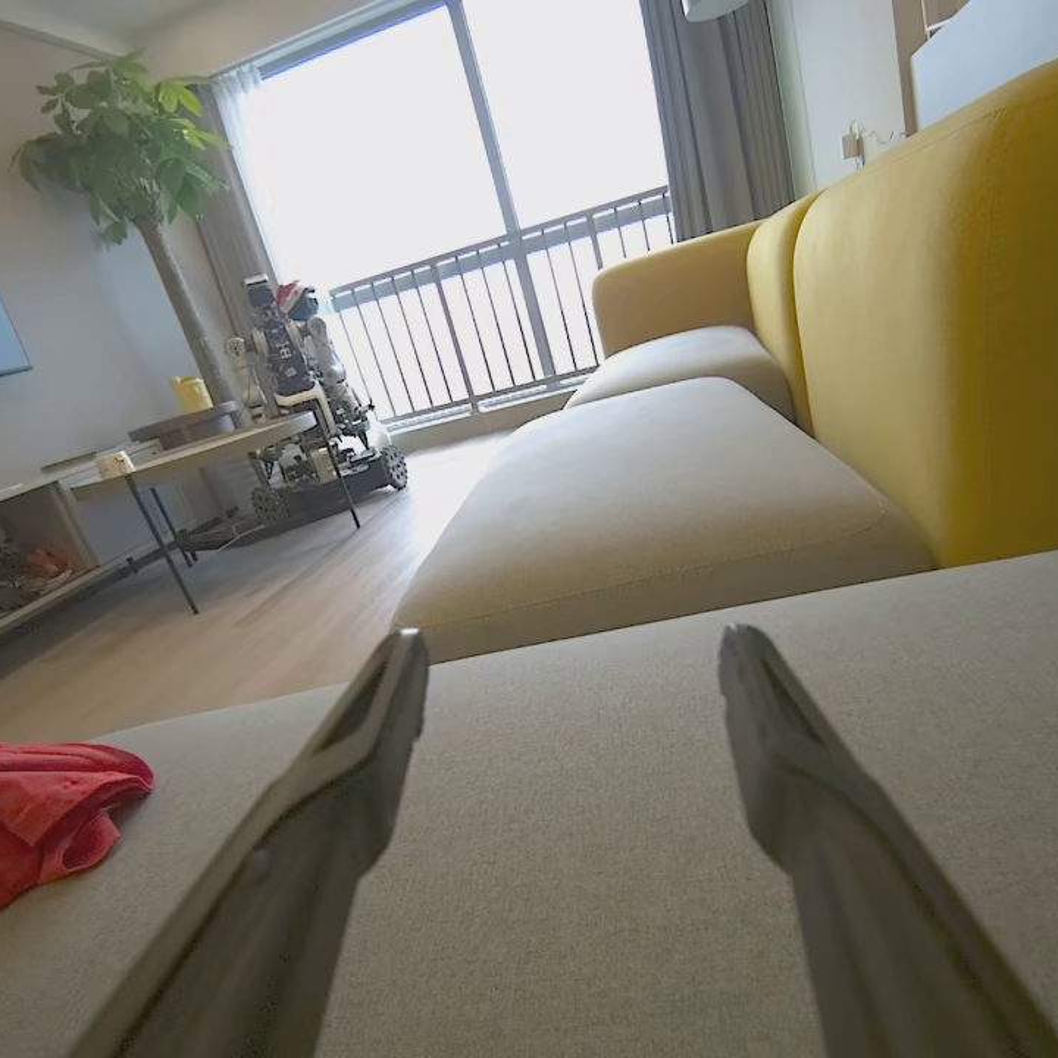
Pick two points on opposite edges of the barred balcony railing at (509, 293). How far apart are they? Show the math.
Real size ~ 73.6 cm
Opposite edges: (492, 239), (540, 391)
Apparent size = sqrt((540 - 492)**2 + (391 - 239)**2) = 159 px
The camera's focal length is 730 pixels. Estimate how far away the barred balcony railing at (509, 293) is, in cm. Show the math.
Depth = focal length * real size / apparent size = 730 * 73.6 / 159 = 337.9 cm
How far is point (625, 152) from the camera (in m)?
3.188
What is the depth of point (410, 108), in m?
3.281
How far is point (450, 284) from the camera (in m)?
3.510
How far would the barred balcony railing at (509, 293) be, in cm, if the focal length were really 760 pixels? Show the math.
Depth = focal length * real size / apparent size = 760 * 73.6 / 159 = 351.8 cm
